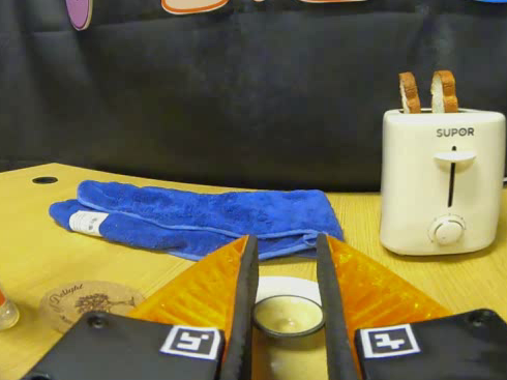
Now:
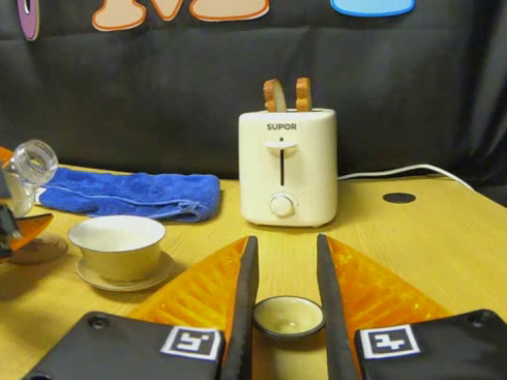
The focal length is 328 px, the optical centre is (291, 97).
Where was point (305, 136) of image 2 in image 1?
[479, 143]
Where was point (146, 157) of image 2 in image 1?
[226, 169]
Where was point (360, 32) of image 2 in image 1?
[482, 20]
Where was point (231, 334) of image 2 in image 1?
on the gripper
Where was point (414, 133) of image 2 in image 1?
out of view
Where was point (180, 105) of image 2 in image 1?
[275, 104]
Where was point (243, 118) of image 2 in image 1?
[389, 121]
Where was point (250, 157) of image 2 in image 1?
[404, 172]
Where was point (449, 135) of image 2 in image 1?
out of view
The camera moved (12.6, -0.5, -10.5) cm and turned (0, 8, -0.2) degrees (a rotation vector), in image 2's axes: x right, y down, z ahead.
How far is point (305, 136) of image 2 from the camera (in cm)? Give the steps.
Same point in image 1: (479, 143)
Lens distortion: too large to triangulate
Depth by eye ≈ 40.4 cm
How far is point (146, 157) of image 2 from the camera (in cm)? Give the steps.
Same point in image 1: (226, 169)
Lens distortion: too large to triangulate
Depth by eye ≈ 68.1 cm
